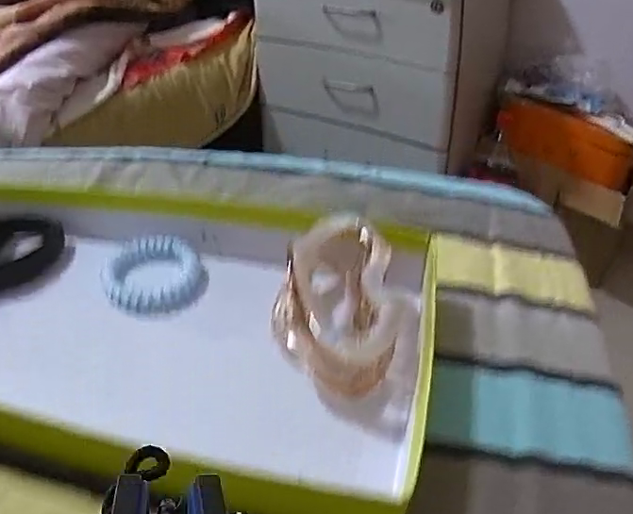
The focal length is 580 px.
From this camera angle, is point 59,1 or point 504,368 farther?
point 59,1

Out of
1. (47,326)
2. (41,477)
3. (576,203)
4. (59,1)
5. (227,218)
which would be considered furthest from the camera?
(576,203)

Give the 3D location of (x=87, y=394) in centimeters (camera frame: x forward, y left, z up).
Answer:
(22.4, 9.5, -5.7)

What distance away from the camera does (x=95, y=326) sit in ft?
0.844

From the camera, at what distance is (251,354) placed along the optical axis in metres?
0.251

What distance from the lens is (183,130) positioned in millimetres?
1000

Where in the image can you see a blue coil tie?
[152,273]

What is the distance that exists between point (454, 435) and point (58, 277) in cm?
21.2

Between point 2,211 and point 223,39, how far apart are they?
83.1 cm

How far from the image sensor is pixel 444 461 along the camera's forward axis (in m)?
0.214

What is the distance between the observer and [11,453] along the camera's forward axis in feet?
0.644

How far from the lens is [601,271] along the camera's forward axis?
3.711ft

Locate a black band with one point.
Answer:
(10, 250)

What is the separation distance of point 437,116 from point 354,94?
0.156 meters

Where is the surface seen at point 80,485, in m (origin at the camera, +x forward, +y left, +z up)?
(0.189, 0.085, -0.084)

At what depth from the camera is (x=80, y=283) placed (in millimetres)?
283

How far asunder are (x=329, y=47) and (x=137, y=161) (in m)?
0.678

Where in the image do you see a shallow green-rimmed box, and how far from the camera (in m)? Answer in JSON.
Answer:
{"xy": [108, 447], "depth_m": 0.175}

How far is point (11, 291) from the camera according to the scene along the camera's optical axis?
0.275 metres

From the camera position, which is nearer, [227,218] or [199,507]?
[199,507]
